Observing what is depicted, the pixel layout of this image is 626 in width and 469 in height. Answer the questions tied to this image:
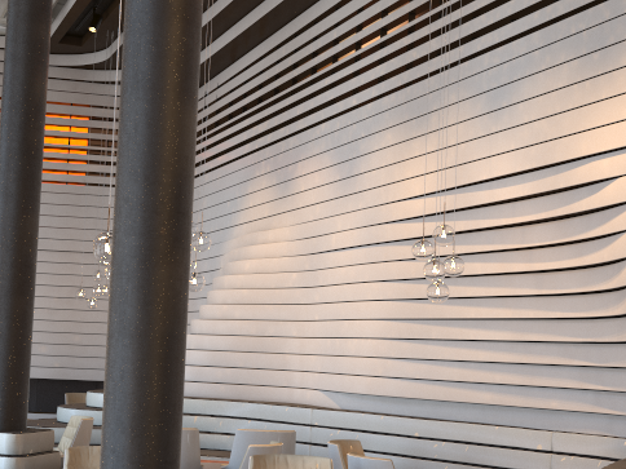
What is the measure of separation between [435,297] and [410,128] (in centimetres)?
244

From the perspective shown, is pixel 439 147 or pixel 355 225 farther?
pixel 355 225

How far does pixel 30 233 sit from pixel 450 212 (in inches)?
140

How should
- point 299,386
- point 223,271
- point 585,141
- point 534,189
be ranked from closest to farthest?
point 585,141 < point 534,189 < point 299,386 < point 223,271

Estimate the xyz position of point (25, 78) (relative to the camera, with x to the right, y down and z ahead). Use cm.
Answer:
(-240, -130, 944)

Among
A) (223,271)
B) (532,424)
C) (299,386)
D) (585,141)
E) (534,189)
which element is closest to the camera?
(585,141)

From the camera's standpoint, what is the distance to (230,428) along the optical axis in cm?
1214

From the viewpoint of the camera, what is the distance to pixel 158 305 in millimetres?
5196

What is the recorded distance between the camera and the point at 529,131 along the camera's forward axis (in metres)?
8.61

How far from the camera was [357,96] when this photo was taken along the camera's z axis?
11.5 m

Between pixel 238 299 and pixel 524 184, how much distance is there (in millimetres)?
5103

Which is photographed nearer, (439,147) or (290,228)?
(439,147)

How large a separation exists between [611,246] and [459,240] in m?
2.00

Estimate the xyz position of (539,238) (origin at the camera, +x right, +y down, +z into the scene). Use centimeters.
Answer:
(173, 3, 879)

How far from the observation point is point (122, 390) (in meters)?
5.16

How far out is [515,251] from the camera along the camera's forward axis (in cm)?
917

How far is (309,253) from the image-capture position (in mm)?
12365

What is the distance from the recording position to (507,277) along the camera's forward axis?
30.6ft

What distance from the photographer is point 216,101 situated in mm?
16331

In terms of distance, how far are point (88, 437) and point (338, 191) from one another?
139 inches

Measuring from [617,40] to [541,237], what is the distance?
5.60ft

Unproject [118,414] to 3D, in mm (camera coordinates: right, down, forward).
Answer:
(-887, 820, 5149)

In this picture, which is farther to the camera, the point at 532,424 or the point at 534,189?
the point at 532,424
